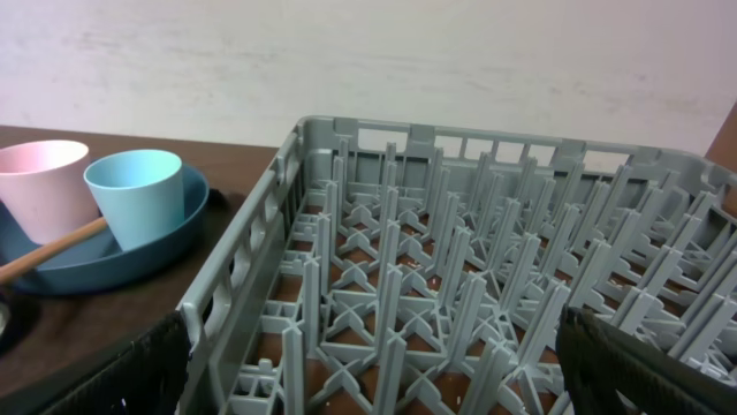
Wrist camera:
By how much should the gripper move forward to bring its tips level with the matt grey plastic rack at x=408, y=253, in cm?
25.1 cm

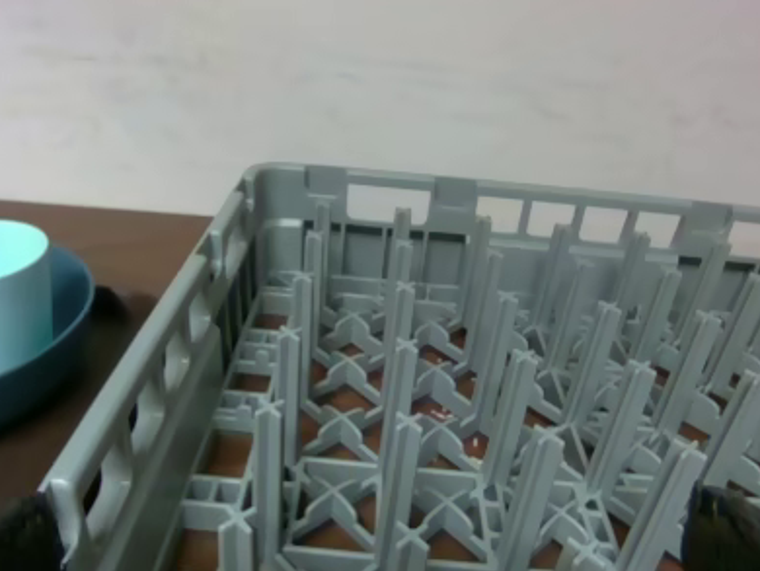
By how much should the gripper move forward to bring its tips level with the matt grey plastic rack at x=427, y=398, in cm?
25.4 cm

